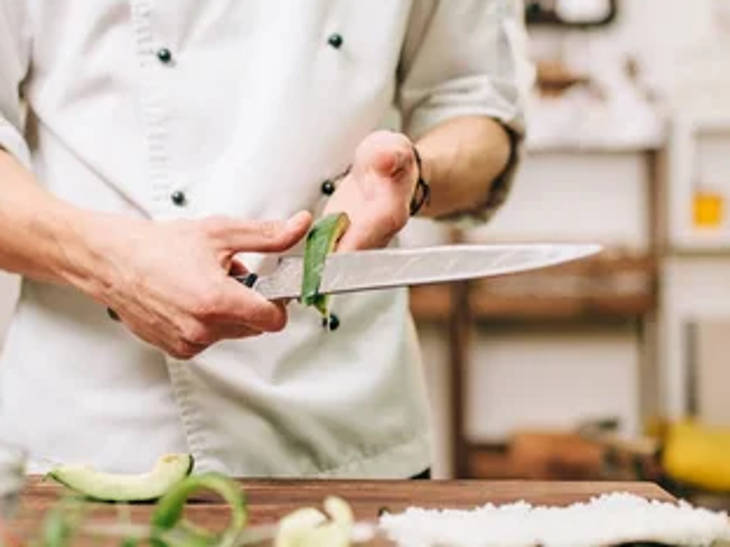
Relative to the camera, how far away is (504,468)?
4.33 meters

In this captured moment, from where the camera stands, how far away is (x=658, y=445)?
12.0 ft

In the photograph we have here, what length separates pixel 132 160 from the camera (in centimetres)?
112

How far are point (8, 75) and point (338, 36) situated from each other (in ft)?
1.00

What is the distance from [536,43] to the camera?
460 cm

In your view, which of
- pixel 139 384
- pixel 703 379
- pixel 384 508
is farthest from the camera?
pixel 703 379

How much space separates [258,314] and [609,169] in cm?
381

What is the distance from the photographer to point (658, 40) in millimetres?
4571

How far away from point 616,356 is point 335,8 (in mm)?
3585

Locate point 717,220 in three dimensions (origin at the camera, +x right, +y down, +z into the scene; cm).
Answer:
(121, -18, 436)

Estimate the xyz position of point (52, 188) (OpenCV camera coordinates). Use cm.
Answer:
(-29, -8, 115)

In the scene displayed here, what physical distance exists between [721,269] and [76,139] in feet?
12.3

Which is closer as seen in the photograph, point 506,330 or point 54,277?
point 54,277

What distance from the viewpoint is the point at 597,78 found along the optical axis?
454cm

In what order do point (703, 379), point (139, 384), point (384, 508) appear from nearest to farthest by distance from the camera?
point (384, 508) < point (139, 384) < point (703, 379)

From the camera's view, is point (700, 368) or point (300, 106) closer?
point (300, 106)

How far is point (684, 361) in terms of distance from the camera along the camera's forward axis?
435cm

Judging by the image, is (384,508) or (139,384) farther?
(139,384)

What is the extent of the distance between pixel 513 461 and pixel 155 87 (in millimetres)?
3065

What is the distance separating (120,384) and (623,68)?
370 centimetres

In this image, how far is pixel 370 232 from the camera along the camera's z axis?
1014mm

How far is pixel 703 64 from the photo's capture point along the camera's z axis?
4486mm

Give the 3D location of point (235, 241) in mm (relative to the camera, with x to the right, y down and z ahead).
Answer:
(-95, -23, 906)
